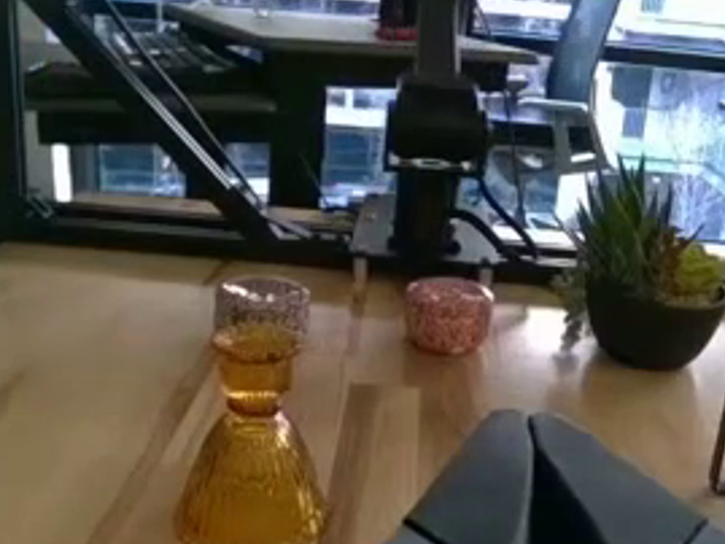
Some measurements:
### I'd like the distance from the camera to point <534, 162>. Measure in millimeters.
3165 millimeters

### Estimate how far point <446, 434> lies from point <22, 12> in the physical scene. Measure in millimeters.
522 millimeters

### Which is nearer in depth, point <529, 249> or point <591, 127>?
point <529, 249>

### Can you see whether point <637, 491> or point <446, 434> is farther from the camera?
point <446, 434>

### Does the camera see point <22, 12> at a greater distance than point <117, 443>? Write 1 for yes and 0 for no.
1

